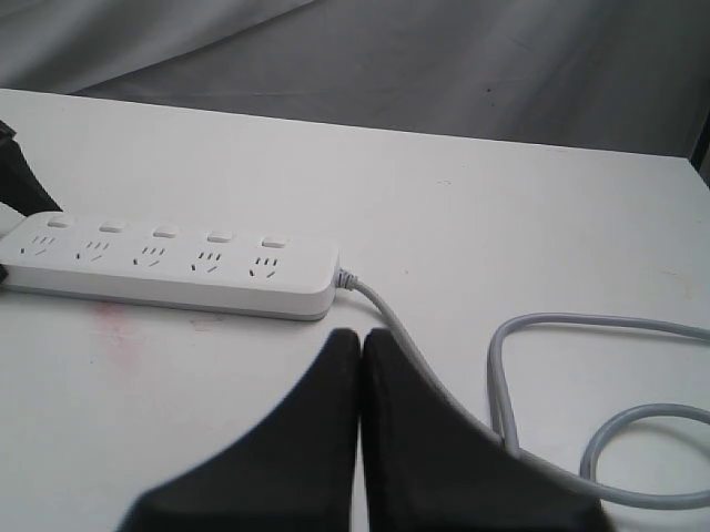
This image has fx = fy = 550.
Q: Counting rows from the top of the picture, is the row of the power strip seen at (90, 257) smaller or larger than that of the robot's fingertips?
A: smaller
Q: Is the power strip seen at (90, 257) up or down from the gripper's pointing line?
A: down
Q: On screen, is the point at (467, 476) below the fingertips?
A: yes
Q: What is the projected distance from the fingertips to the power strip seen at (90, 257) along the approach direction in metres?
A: 0.269
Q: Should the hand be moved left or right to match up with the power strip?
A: left
